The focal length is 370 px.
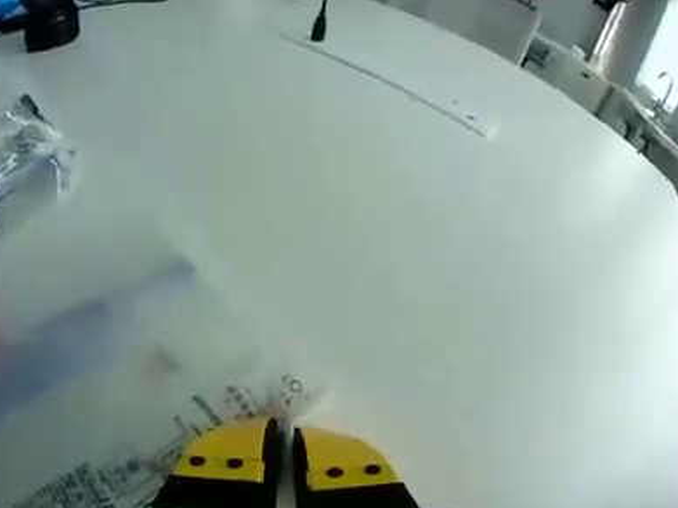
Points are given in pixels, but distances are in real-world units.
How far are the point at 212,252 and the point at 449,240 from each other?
0.139 meters

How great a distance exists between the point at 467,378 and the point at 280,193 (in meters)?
0.143

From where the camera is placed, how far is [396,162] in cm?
26.4

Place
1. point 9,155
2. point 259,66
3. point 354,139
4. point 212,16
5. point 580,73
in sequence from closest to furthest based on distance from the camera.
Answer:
point 9,155
point 354,139
point 259,66
point 212,16
point 580,73

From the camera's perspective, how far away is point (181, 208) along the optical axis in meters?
0.183

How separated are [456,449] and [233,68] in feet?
1.167

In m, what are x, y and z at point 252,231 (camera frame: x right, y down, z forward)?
(-0.044, -0.012, 0.185)

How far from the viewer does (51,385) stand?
0.105 metres

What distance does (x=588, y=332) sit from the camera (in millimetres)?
199

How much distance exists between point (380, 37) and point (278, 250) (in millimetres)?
503

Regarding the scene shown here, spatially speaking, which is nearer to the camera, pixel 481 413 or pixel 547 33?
pixel 481 413

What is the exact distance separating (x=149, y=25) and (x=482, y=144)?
45.3cm

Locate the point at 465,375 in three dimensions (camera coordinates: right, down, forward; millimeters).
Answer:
(60, 57, 160)

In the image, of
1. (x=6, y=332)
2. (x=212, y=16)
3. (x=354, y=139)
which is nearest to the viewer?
(x=6, y=332)

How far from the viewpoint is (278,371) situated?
0.461 ft

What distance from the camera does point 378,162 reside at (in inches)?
10.17

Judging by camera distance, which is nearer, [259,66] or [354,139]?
[354,139]

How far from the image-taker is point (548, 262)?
0.234 metres

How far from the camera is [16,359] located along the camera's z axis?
10.5 centimetres

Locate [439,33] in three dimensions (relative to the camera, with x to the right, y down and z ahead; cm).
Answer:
(24.0, -49.1, 70.2)

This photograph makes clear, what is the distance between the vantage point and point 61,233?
151 millimetres

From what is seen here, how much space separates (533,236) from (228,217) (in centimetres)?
21.4

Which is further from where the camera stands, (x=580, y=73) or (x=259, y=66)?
(x=580, y=73)
